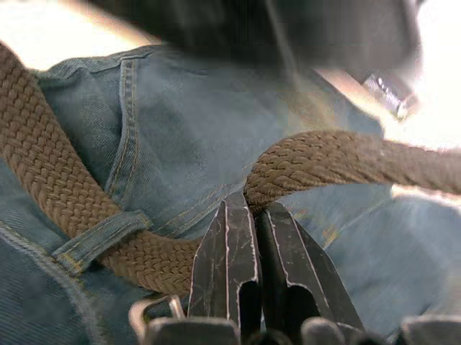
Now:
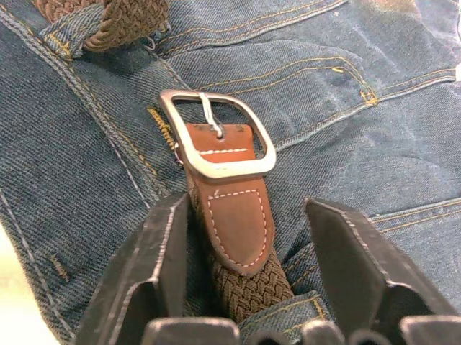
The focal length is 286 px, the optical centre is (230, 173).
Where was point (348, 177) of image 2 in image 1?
hidden
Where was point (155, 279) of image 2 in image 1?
on the gripper
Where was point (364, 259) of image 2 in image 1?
on the gripper
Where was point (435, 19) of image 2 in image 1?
hidden
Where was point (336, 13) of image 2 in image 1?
hidden
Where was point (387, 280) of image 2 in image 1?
on the gripper
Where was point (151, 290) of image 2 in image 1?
on the gripper
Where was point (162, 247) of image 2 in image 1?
on the gripper
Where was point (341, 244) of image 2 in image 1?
on the gripper
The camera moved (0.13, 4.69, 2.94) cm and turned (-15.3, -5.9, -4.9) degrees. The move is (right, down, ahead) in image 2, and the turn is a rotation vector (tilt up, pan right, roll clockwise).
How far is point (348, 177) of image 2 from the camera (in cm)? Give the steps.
Same point in image 1: hidden, so can't triangulate
Estimated depth ~ 14.6 cm
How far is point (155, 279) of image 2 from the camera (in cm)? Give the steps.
Same point in image 1: it moves with the camera, so can't triangulate
Estimated depth ~ 5.7 cm
